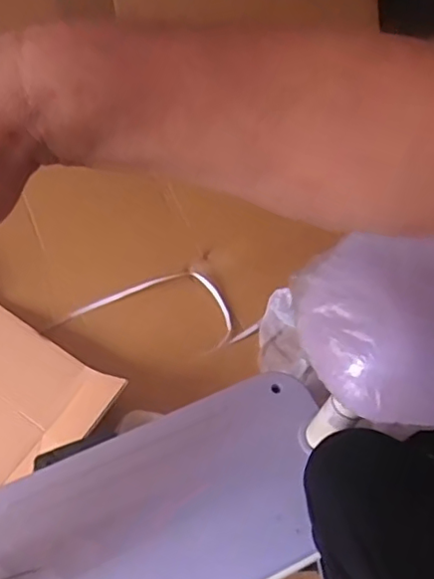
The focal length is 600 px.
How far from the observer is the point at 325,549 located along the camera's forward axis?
2.258 feet

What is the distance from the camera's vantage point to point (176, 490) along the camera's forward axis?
800mm

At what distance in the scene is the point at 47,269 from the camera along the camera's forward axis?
1451 millimetres

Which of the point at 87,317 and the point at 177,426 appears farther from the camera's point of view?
the point at 87,317

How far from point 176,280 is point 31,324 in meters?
0.377

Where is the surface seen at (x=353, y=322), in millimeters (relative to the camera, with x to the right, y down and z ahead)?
(122, 30, 538)

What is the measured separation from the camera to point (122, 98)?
233 mm

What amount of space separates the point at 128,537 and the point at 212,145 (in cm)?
65.8

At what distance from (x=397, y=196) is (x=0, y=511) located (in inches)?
27.10

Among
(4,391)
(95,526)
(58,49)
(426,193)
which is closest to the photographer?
(58,49)

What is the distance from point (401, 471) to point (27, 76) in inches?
23.61

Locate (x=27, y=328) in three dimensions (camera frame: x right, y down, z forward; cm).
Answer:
(-41.9, 8.7, 130.4)

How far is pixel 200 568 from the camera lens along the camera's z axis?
0.768m

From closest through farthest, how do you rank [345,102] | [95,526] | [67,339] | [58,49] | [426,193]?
1. [58,49]
2. [345,102]
3. [426,193]
4. [95,526]
5. [67,339]

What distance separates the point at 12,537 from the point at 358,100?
70.6 centimetres

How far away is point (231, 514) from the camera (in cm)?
79.2

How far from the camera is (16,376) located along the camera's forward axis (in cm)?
124.0

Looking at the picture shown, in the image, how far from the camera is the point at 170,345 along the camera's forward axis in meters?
1.429

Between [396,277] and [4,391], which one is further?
[4,391]

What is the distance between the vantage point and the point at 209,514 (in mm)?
792

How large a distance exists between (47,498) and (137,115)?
669mm

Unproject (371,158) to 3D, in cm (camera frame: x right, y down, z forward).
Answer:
(6.9, -5.8, 27.0)

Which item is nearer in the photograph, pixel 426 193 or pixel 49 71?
pixel 49 71
